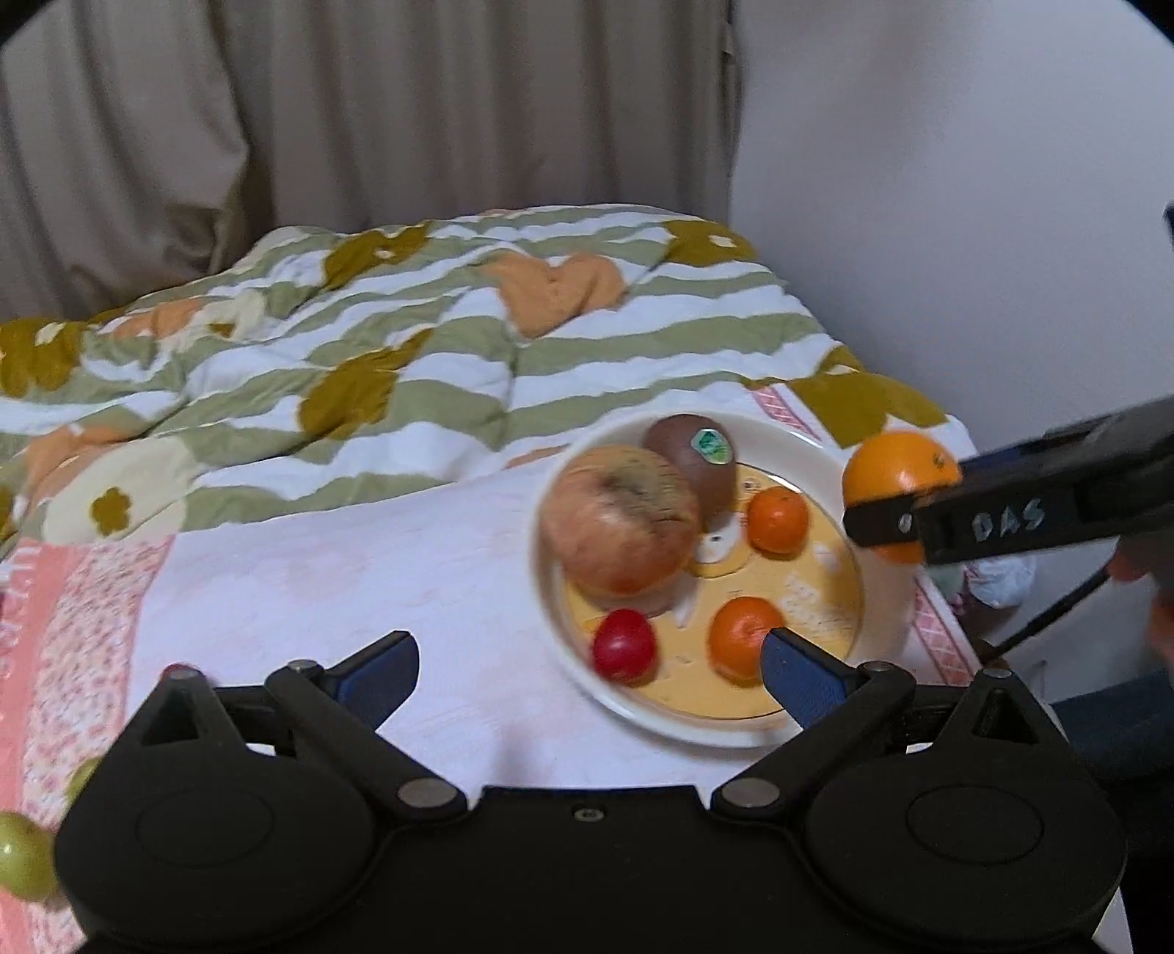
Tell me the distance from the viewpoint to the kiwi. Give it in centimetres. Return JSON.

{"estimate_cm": 28.3}

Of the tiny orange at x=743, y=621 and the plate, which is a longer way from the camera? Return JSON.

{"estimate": "plate"}

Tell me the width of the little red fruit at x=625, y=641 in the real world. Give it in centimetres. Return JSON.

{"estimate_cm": 2.8}

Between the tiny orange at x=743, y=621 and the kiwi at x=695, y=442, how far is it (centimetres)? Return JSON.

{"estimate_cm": 10.1}

